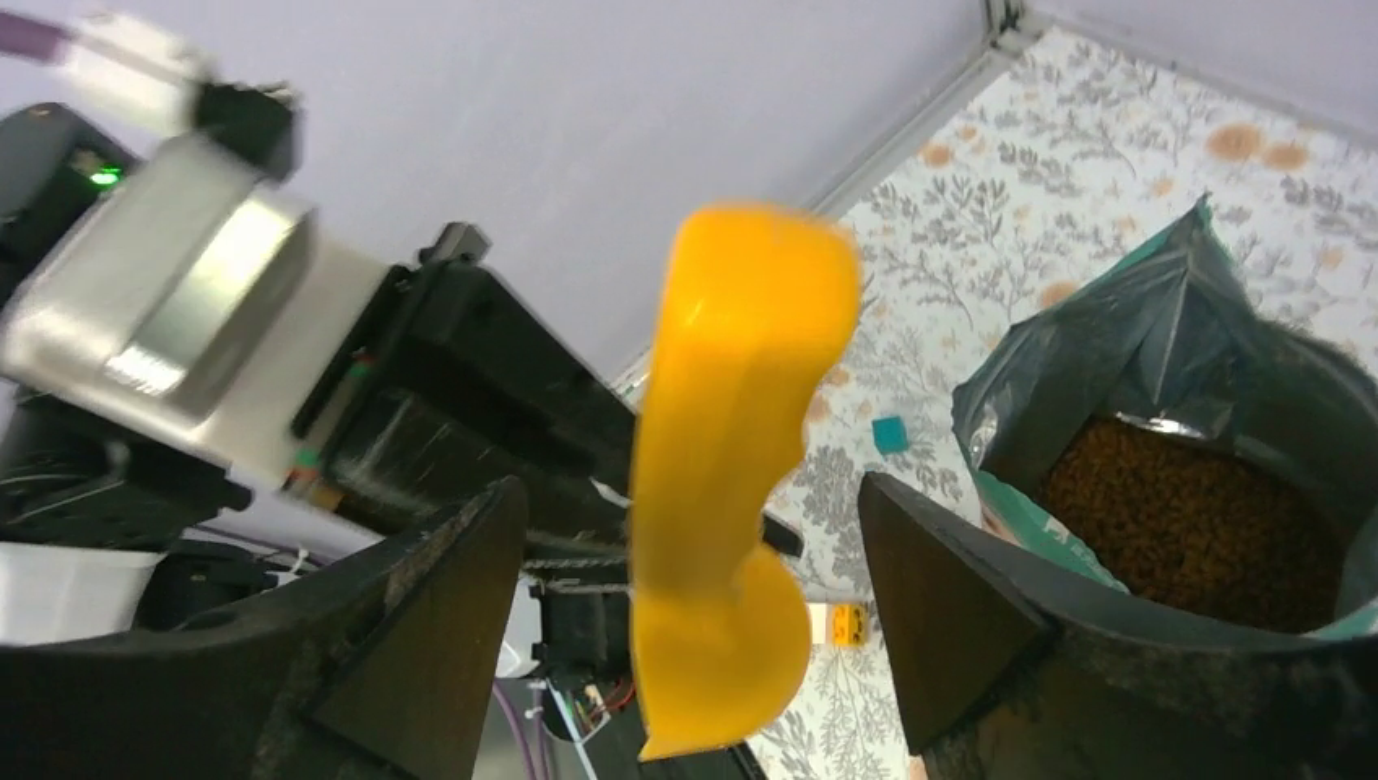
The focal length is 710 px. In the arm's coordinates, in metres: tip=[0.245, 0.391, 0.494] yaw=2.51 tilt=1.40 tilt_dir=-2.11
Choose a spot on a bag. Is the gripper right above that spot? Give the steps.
Bag: pixel (1156, 356)
Where the gripper would land: (791, 557)
Gap right in the image ≈ 0.123 m
Gap up in the image ≈ 0.096 m
Image right, in the arm's axes = (cos(yaw), sin(yaw)) = (cos(2.51), sin(2.51)) = (-0.807, 0.590)
Image up, in the arm's axes = (-sin(yaw), cos(yaw)) = (-0.590, -0.807)
Move = gap right × image right + gap up × image up = 0.123 × (-0.807, 0.590) + 0.096 × (-0.590, -0.807) = (-0.156, -0.005) m
Goal = tip + move = (0.245, 0.391) + (-0.156, -0.005) = (0.089, 0.386) m
Distance to move = √((-0.156)² + (-0.005)²) = 0.156 m
Lined up (within 0.02 m)? 0.156 ≥ 0.02, so no
